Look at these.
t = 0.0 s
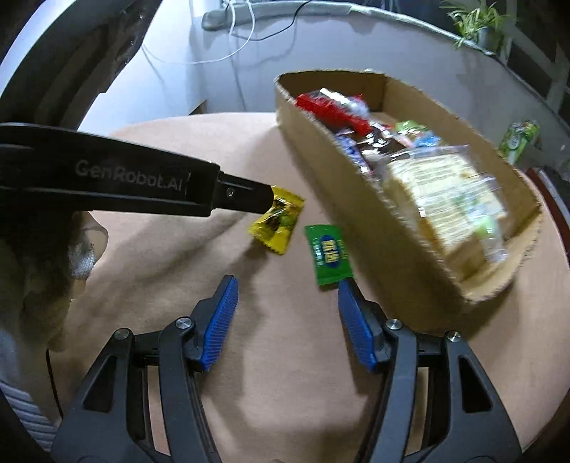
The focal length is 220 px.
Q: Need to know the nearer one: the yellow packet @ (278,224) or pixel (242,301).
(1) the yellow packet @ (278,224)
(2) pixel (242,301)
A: 2
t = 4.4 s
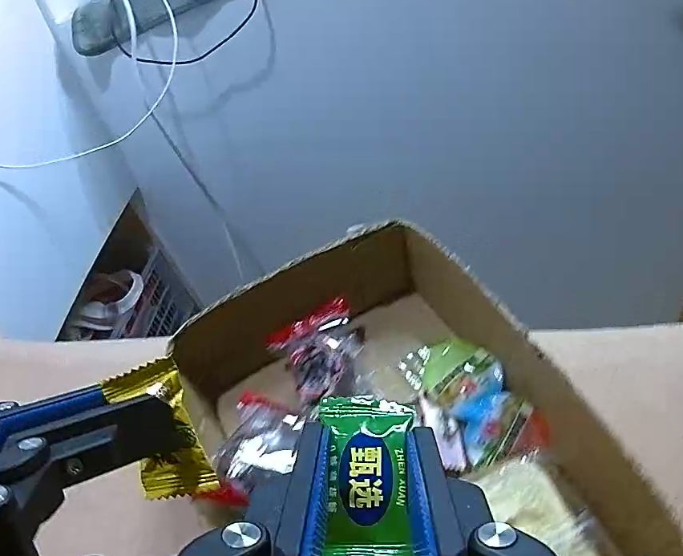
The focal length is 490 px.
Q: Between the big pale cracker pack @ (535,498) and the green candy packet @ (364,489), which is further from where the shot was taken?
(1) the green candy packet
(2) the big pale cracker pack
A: 2
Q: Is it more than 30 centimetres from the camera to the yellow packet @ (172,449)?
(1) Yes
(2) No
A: 2
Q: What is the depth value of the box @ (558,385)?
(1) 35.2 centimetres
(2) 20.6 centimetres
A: 2
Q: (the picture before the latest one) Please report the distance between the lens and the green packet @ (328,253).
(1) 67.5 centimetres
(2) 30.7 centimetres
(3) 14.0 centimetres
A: 3
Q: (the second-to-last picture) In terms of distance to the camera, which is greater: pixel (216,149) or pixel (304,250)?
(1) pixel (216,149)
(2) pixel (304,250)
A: 1
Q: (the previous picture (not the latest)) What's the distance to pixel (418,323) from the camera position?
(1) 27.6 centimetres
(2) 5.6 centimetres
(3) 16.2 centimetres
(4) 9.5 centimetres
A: 4
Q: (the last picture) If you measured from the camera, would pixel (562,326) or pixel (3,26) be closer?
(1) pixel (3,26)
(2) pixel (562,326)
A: 1
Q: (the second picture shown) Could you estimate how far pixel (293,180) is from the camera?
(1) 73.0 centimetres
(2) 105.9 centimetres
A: 1
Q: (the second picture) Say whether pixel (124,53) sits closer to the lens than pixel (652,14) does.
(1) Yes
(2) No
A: 2
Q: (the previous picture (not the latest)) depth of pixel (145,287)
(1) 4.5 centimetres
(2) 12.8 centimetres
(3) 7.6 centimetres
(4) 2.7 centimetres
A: 2
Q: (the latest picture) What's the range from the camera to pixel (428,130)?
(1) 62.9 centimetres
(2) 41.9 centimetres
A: 1
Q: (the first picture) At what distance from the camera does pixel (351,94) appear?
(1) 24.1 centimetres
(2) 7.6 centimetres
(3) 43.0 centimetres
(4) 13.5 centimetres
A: 1
